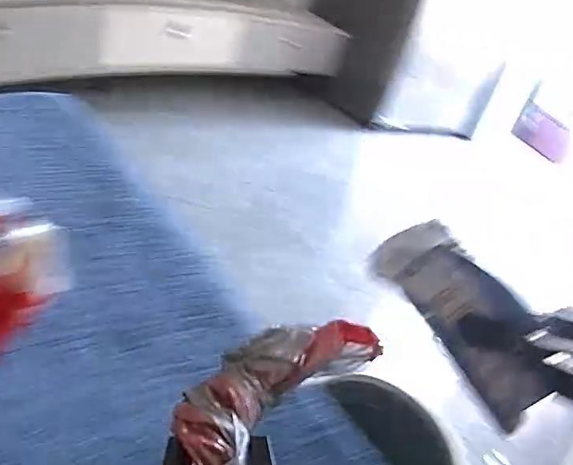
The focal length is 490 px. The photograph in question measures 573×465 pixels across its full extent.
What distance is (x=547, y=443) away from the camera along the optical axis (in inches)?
38.01

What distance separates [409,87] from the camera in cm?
216.6

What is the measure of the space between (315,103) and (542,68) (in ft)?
6.847

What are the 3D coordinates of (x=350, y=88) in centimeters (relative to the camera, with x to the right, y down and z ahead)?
(30.9, -68.2, 223.2)

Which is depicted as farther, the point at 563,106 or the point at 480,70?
the point at 563,106

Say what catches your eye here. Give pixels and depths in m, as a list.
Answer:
- white round bin (400, 447): 0.596 m

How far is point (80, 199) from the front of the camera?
0.346 metres

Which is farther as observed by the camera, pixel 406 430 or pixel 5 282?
pixel 406 430

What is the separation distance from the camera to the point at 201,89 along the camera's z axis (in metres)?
1.963

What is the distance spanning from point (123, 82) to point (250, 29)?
53.8 centimetres

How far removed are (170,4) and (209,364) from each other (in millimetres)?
1594

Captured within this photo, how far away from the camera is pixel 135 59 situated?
159.8cm

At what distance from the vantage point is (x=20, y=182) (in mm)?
342

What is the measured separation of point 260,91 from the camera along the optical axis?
2.168 metres

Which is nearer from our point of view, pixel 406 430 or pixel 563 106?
pixel 406 430

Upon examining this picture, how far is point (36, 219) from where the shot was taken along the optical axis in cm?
31.4

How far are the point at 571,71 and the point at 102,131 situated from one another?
402.5 centimetres

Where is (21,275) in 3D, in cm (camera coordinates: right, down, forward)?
(-14.1, 1.9, 23.5)
